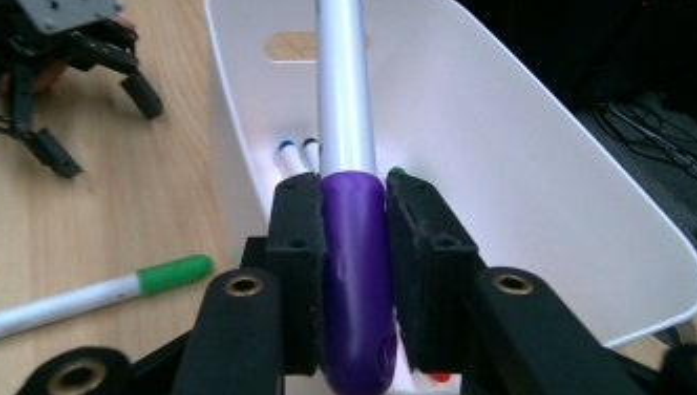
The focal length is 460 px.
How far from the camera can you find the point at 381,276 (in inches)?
3.47

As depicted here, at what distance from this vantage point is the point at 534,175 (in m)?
0.287

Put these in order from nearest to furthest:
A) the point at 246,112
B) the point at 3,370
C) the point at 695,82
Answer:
1. the point at 3,370
2. the point at 246,112
3. the point at 695,82

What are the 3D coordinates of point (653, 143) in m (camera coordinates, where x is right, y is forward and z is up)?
(1.133, 1.774, 0.202)

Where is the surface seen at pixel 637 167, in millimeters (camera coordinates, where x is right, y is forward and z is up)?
(1003, 1662, 108)

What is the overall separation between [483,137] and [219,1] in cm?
19.4

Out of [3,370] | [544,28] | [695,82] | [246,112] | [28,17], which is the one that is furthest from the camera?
[695,82]

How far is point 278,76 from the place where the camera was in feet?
1.107

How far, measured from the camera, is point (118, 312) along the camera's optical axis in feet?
0.899

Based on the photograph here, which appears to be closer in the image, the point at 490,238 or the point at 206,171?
the point at 490,238

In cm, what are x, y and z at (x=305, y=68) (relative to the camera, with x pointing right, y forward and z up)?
(-3.3, 34.1, 9.8)

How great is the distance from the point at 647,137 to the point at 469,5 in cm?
85.3

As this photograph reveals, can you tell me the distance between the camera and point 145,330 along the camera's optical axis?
27.2cm

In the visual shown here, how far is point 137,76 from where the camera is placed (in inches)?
13.97

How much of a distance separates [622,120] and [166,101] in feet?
6.208

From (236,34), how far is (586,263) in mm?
253

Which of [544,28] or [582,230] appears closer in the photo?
[582,230]

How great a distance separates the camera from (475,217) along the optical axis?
0.337 m

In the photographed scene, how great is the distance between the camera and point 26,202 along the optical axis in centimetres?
30.3

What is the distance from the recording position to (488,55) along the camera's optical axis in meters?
0.304

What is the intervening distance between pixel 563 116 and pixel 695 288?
0.354ft

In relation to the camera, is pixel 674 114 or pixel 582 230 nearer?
pixel 582 230

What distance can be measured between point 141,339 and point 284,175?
0.162 m
